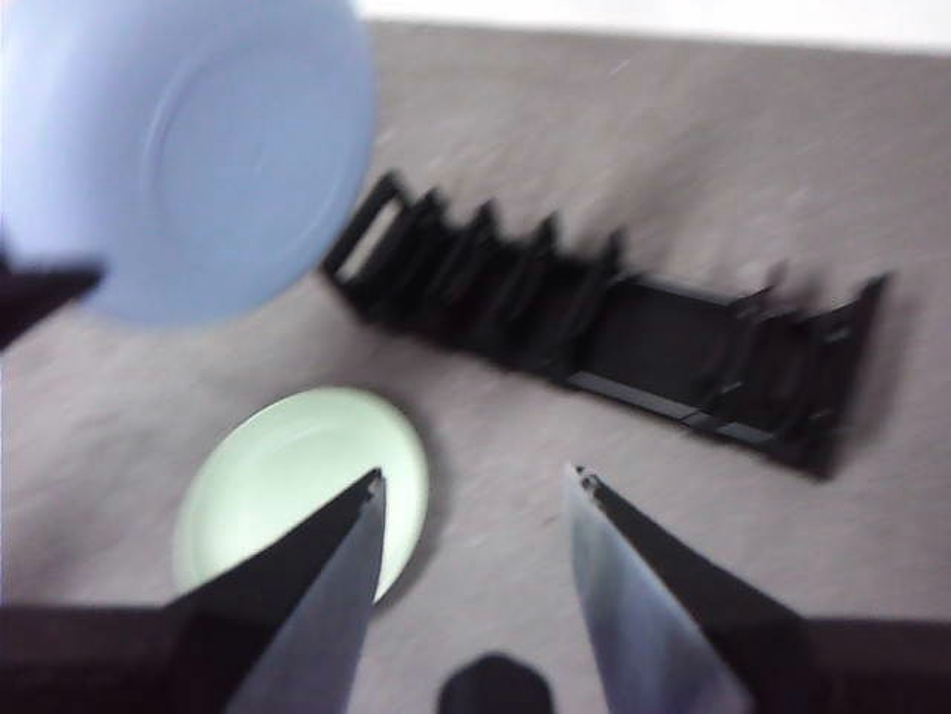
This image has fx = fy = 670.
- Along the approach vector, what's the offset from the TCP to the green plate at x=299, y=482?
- Roughly 35.4 centimeters.
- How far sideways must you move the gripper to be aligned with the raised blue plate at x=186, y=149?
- Left: 12.7 centimeters.
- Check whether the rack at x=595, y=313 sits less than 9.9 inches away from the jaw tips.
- No.
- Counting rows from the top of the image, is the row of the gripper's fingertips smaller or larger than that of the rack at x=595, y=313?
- Larger.
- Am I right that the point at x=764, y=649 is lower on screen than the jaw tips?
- Yes.
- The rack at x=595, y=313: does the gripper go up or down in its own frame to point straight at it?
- Down.
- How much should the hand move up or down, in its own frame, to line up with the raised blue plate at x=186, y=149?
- Up: 5.0 centimeters.
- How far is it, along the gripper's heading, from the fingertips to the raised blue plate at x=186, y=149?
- Roughly 18.2 centimeters.
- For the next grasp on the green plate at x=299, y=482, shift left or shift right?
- Left.
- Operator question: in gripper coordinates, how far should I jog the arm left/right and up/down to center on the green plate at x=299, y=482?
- Left: 15.1 centimeters, then down: 22.1 centimeters.
